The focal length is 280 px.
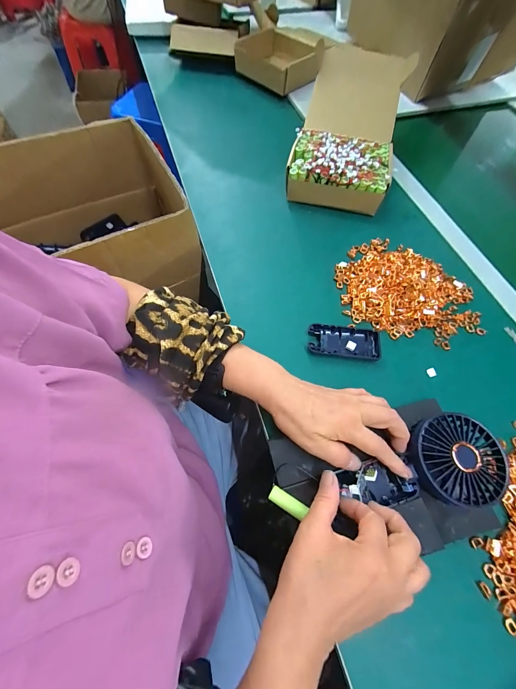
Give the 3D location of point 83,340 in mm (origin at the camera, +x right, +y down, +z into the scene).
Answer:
(-143, -3, 227)

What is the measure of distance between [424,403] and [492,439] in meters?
0.073

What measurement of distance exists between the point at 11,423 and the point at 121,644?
13.8 centimetres

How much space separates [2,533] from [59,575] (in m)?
0.038

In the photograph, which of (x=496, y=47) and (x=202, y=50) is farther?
(x=202, y=50)

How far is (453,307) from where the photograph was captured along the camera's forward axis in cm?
41.0

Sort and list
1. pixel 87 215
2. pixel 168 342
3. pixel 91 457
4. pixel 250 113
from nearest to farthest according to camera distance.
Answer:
pixel 91 457
pixel 168 342
pixel 87 215
pixel 250 113

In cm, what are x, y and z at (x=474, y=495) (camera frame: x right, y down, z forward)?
(20.3, 14.1, 25.9)

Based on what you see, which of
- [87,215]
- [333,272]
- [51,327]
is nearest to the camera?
[51,327]

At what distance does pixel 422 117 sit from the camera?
673 mm

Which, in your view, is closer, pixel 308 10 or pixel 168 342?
pixel 168 342

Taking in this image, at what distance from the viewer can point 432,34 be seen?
0.598m

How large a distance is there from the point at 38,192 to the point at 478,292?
78.0 cm

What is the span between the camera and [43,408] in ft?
0.532

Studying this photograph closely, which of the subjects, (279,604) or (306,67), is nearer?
(279,604)

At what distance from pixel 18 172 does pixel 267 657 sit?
0.718 m

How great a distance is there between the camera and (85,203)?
0.565 metres

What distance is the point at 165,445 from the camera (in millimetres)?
232

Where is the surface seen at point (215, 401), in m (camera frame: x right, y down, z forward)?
(-0.049, 0.066, 0.319)

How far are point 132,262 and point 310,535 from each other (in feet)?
1.339

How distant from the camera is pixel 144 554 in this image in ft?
0.628

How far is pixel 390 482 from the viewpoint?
0.290 metres

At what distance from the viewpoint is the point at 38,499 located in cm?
14.9
